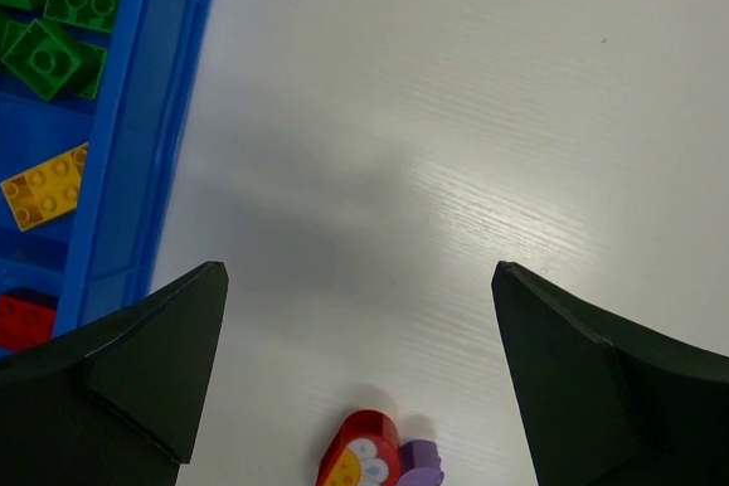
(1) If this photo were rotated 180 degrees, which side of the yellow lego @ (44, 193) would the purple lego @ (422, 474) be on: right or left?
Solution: Left.
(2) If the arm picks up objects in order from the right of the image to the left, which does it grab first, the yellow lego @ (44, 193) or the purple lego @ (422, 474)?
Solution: The purple lego.
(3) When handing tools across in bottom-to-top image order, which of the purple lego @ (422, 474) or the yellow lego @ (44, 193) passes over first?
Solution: The purple lego.
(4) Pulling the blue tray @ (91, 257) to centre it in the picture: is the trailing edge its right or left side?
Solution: Left.
